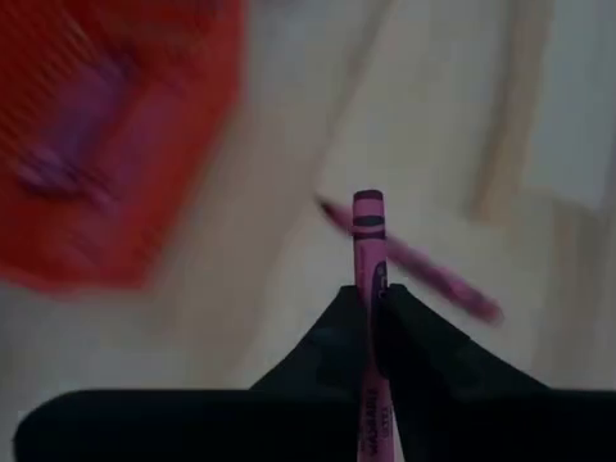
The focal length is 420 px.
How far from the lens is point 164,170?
0.499ft

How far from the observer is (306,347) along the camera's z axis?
7.2cm

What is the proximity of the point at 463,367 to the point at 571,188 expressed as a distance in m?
0.170

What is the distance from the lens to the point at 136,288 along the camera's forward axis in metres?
0.181

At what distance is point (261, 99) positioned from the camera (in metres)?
0.219

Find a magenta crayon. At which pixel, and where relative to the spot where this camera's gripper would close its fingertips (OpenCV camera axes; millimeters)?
(368, 257), offset (-2, -13, -9)

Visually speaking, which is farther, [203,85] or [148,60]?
[148,60]

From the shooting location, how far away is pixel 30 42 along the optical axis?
201 mm

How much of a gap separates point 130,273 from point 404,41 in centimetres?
18.6

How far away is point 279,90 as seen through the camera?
0.221m

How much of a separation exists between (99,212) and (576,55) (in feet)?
0.860

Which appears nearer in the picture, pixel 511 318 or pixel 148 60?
pixel 511 318

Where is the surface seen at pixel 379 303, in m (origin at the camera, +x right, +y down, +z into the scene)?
(0.017, 0.017, 0.097)

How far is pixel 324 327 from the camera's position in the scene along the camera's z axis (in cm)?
8.0

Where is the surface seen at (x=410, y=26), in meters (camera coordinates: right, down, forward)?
(0.059, -0.117, 0.235)

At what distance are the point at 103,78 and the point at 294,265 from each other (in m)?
0.140

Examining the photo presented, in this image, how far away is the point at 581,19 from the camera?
23.3 centimetres

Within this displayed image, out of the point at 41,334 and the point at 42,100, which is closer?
the point at 41,334
